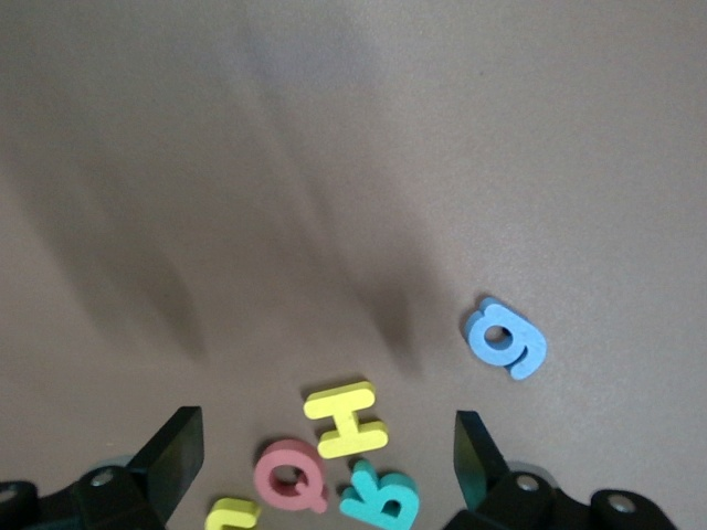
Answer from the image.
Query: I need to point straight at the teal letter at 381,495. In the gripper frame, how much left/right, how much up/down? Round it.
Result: 0.02 meters to the right, 0.04 meters down
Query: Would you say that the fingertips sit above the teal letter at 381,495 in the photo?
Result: yes
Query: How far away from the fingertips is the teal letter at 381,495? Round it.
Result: roughly 0.05 meters
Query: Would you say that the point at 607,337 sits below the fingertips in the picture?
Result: no
